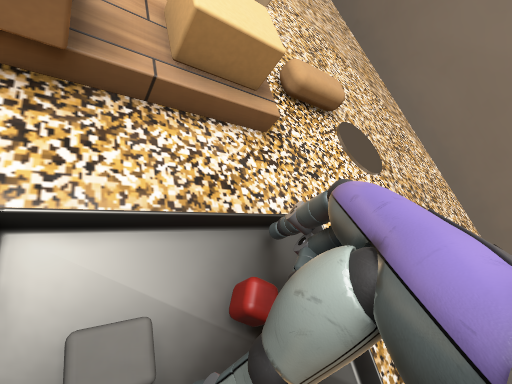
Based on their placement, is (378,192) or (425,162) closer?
(378,192)

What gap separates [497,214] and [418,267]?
770mm

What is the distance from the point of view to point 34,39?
0.158 meters

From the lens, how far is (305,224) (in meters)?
0.158

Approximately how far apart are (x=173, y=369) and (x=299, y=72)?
341mm

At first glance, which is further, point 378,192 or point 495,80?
point 495,80

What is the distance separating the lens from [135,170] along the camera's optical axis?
7.37 inches

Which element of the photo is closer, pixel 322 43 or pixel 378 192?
pixel 378 192

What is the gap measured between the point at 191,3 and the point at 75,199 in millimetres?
158

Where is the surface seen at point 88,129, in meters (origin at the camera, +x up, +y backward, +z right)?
(0.042, -0.182, -0.113)

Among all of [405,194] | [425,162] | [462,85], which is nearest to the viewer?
[405,194]

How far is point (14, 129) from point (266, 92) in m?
0.214

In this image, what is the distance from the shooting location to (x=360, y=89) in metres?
0.604

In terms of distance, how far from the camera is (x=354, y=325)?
0.073m

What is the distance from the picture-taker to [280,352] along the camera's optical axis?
0.084 metres

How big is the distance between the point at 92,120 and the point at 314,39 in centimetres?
55.1

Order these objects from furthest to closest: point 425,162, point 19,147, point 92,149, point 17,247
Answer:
point 425,162
point 92,149
point 19,147
point 17,247

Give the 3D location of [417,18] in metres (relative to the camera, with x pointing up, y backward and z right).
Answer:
(0.514, -0.797, 0.478)

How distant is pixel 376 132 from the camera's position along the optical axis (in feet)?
1.708

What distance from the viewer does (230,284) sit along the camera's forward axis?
0.182 m

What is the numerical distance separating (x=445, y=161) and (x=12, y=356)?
867 mm

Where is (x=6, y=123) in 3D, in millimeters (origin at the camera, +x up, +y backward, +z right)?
(39, -155, -144)

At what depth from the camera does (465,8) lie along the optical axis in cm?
70.3
